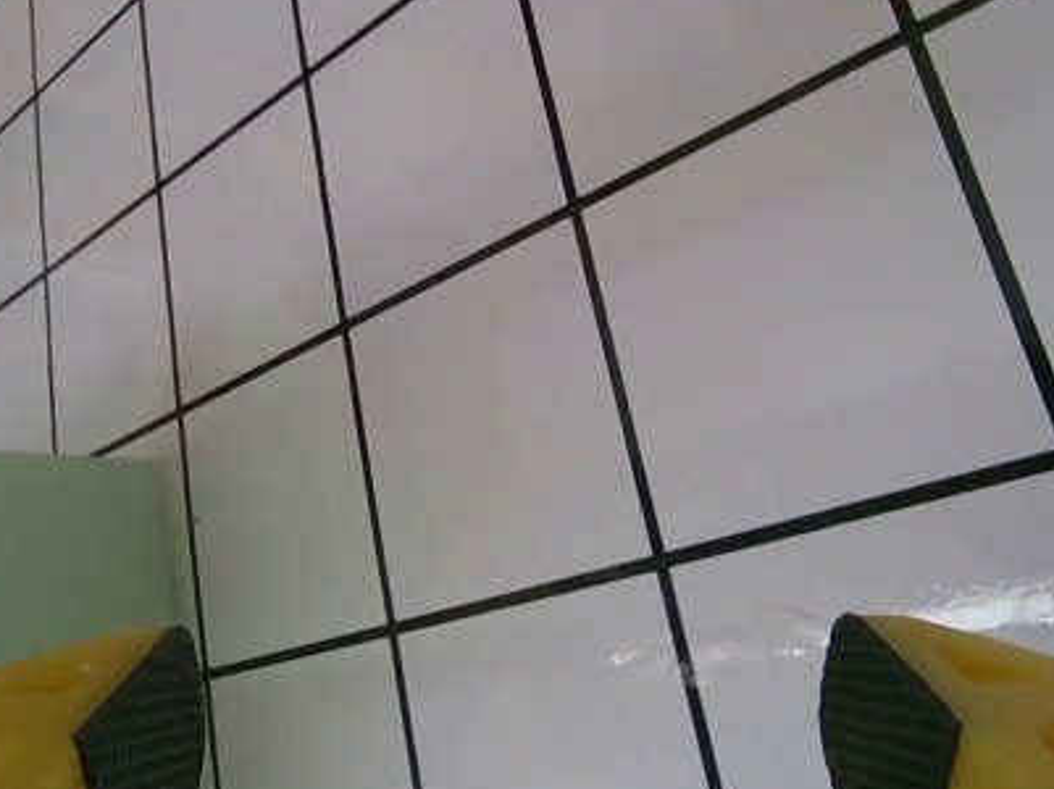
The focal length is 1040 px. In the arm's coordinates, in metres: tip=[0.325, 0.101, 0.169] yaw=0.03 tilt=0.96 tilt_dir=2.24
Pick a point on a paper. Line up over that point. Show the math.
Paper: pixel (45, 558)
Spot straight below the gripper: (1019, 600)
Offset right in the picture ~ -0.313 m
Offset up in the picture ~ 0.012 m
Picture right, in the arm's axes = (cos(yaw), sin(yaw)) = (cos(0.03), sin(0.03)) = (1.000, 0.030)
Picture up, in the arm's axes = (-sin(yaw), cos(yaw)) = (-0.030, 1.000)
Move = offset right * picture right + offset up * picture up = -0.313 * (1.000, 0.030) + 0.012 * (-0.030, 1.000) = (-0.313, 0.003) m
New position = tip + move = (0.325, 0.101) + (-0.313, 0.003) = (0.012, 0.104) m
Distance to move = sqrt((-0.313)**2 + 0.003**2) = 0.313 m
Lined up before the move (within 0.02 m)? 0.313 >= 0.02, so no
